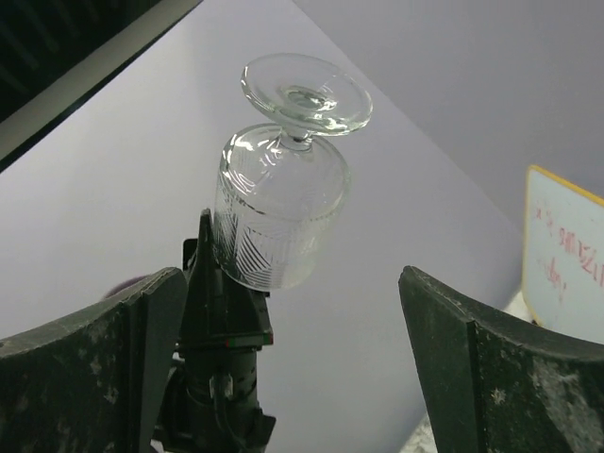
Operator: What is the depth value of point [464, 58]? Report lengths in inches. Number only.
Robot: 24.4
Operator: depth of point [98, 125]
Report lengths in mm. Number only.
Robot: 695
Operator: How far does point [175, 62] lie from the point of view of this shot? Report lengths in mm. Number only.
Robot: 734
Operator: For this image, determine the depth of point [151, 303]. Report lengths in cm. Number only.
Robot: 11.7
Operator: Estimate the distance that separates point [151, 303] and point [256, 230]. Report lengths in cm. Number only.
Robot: 7.4
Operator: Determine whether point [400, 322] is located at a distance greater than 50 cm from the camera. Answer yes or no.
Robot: yes
